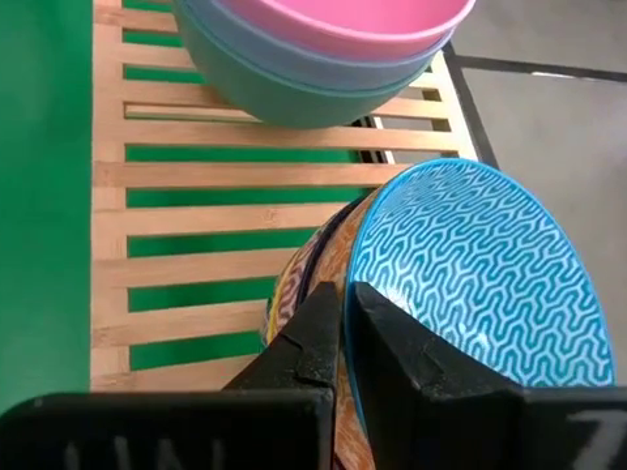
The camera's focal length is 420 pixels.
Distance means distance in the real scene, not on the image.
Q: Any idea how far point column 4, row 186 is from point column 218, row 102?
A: 13 centimeters.
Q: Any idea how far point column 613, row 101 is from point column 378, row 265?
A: 261 centimeters.
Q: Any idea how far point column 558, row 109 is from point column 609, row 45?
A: 74 centimeters.
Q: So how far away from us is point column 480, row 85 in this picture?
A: 190 centimeters.
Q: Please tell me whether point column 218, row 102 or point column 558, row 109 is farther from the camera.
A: Point column 558, row 109.
